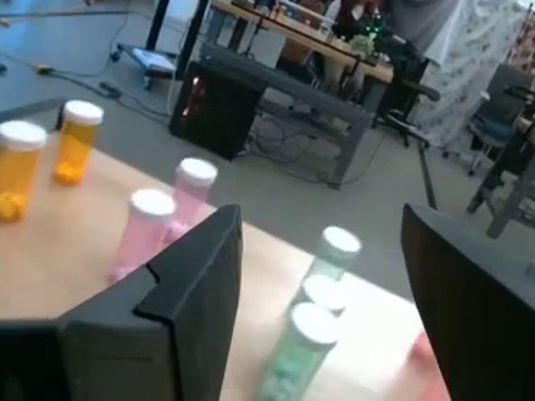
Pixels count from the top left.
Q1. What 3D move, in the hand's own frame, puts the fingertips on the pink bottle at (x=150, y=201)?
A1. left by 8.9 centimetres, down by 7.1 centimetres, forward by 14.2 centimetres

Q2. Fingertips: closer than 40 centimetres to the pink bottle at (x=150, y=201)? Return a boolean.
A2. true

